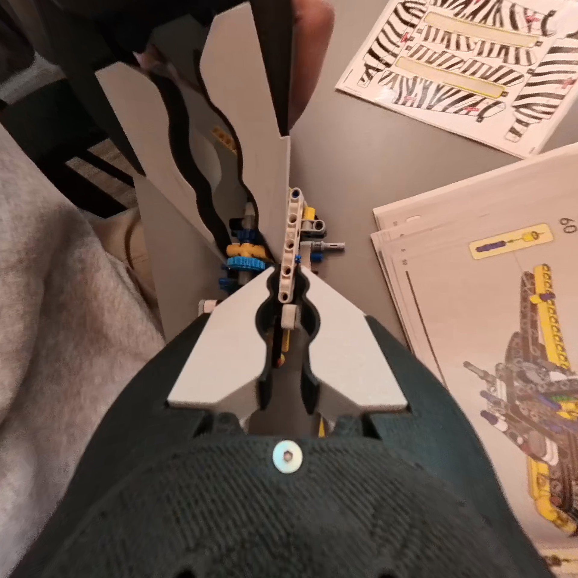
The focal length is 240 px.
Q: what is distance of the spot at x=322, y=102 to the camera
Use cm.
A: 19.3 cm
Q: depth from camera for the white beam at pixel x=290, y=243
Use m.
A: 0.139 m
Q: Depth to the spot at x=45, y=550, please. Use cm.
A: 4.1 cm
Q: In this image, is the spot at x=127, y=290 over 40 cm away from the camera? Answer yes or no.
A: no
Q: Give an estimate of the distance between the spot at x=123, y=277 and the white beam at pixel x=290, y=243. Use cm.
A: 18.8 cm
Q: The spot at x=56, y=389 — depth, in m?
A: 0.172 m
